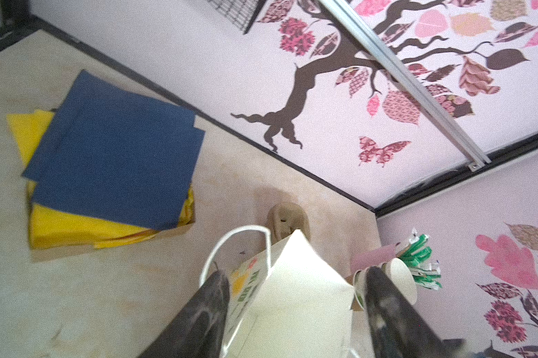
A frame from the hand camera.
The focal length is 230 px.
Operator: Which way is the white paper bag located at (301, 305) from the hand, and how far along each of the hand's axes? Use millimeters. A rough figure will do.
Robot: 12 millimeters to the right, 276 millimeters down, 161 millimeters forward.
